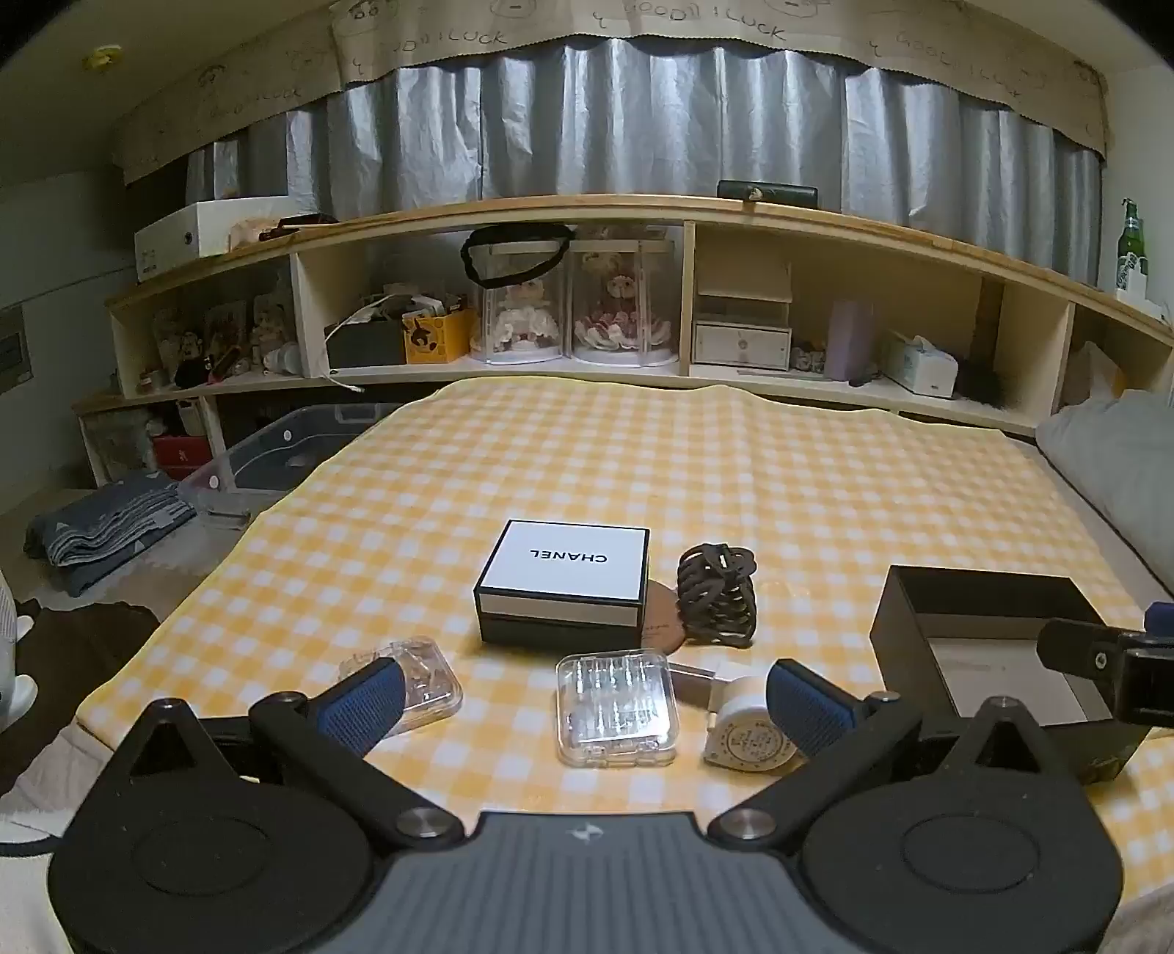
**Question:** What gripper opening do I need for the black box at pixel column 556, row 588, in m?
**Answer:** It measures about 0.11 m.

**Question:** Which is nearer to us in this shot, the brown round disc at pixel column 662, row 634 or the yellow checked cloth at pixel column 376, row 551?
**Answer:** The brown round disc is in front.

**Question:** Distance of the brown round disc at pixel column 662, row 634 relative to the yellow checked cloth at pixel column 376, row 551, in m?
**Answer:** I'd say 0.26 m.

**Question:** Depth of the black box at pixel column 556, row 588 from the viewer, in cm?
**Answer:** I'd say 36 cm.

